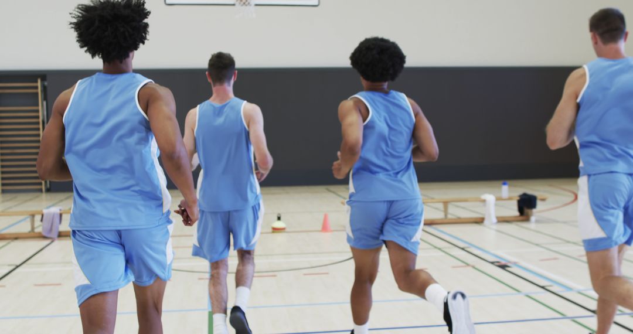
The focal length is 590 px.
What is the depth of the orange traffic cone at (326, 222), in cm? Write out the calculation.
Opposite edges: (324, 213), (328, 232)
True size ≈ 23.0 cm
Size in pixels = √((328 − 324)² + (232 − 213)²) = 19 px
Depth = focal length × true size ÷ size in pixels = 590 × 23.0 ÷ 19 = 714.2 cm
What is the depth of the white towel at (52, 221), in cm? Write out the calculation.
Opposite edges: (53, 206), (49, 238)
True size ≈ 36.4 cm
Size in pixels = √((53 − 49)² + (238 − 206)²) = 32 px
Depth = focal length × true size ÷ size in pixels = 590 × 36.4 ÷ 32 = 671.1 cm
